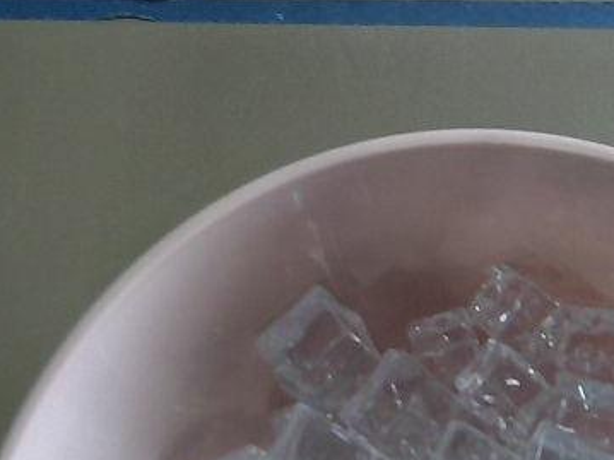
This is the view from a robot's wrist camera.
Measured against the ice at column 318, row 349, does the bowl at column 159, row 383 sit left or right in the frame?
Left.
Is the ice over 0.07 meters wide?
No.
